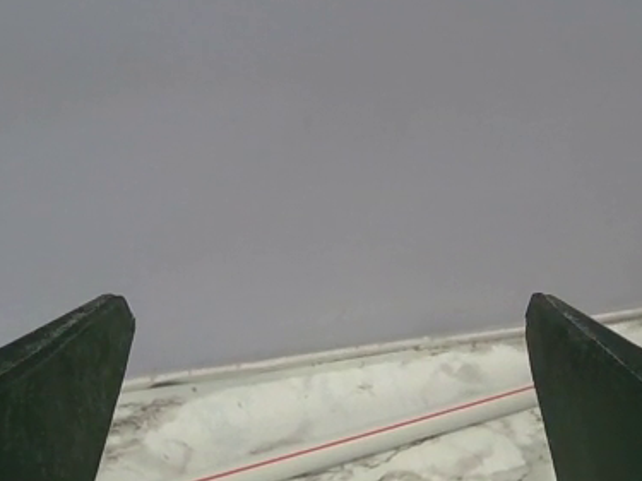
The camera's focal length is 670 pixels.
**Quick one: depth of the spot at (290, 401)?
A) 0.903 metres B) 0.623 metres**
B

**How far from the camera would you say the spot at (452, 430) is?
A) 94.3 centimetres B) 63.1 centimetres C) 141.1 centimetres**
B

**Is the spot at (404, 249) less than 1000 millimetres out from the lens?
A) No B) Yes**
B

